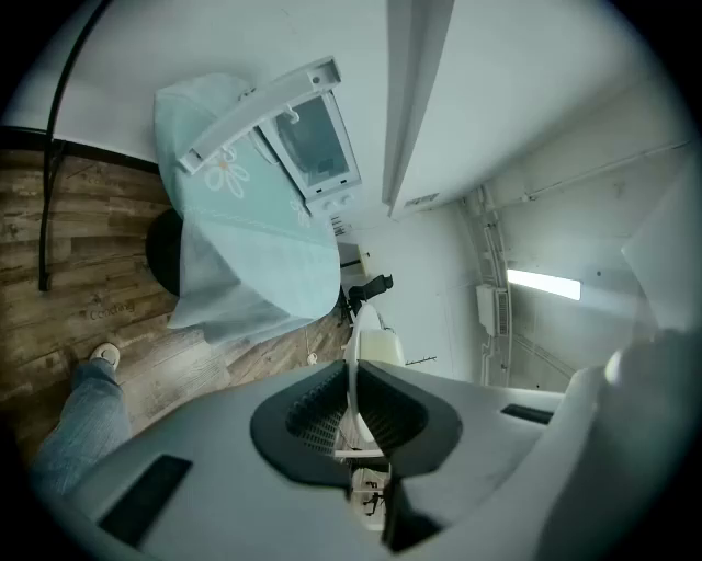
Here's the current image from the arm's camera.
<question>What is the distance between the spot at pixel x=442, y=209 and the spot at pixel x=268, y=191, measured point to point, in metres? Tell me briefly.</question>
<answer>As the crow flies, the spot at pixel x=442, y=209 to the spot at pixel x=268, y=191 is 3.679m.</answer>
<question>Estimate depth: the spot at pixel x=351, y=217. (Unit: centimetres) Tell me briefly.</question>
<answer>The depth of the spot at pixel x=351, y=217 is 281.3cm.</answer>
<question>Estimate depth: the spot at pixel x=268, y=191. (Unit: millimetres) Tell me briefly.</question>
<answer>The estimated depth of the spot at pixel x=268, y=191 from the camera is 413mm.</answer>
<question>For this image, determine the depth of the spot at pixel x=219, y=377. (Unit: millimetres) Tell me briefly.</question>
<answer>The distance between the lens and the spot at pixel x=219, y=377 is 679mm.</answer>
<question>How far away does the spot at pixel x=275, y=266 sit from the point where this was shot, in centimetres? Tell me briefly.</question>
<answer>From the lens, the spot at pixel x=275, y=266 is about 39.2cm away.</answer>
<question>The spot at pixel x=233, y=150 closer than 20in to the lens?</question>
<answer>Yes</answer>
